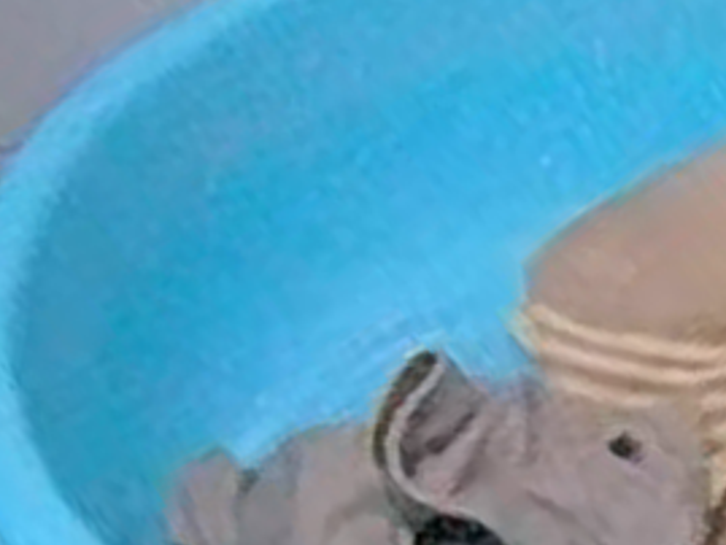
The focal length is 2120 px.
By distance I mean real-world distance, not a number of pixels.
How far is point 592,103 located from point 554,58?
2.2cm

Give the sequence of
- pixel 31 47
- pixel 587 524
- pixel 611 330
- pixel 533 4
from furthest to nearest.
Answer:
1. pixel 31 47
2. pixel 533 4
3. pixel 611 330
4. pixel 587 524

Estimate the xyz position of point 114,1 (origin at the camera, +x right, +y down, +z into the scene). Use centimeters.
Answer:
(-10.3, -11.3, 87.3)

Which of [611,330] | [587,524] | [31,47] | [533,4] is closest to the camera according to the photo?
[587,524]

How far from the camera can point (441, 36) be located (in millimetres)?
678

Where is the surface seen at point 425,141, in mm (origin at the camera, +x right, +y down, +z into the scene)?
(20, -43, 700)

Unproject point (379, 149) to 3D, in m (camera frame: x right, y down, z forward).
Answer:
(0.005, -0.041, 0.698)

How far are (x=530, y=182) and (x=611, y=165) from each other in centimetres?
2.8

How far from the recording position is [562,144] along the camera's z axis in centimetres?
71.1

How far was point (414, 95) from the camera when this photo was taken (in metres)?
0.69

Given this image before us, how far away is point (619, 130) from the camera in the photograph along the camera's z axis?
2.326ft

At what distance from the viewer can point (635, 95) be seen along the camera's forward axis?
2.306 ft

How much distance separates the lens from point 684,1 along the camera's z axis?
688 millimetres

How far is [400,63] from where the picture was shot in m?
0.68

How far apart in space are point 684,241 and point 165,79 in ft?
0.55

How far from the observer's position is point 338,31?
0.67 meters

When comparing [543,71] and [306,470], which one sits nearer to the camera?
[306,470]

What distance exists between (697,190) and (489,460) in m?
0.12

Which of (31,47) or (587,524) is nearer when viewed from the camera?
(587,524)

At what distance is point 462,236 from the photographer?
72.2 centimetres

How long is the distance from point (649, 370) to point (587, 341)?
20 mm

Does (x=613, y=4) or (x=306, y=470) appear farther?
(x=613, y=4)

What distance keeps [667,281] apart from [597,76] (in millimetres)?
111
